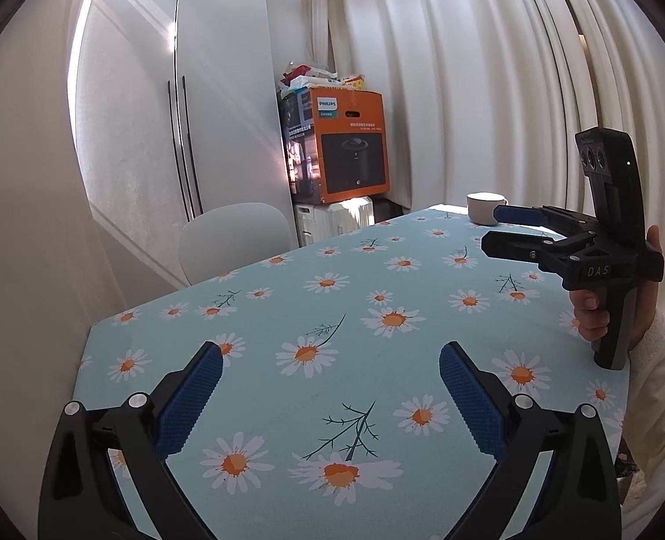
In the comparison between point (413, 73) and point (537, 355), the closer to the camera is point (537, 355).
The camera's distance to point (366, 426) comes out to 7 inches.
Of point (510, 323) and point (357, 71), the more distant from the viewpoint is point (357, 71).
Measured point to point, point (138, 335) and point (537, 355) are 19 inches apart.
Measured from the camera, point (513, 140) is 30 inches away.
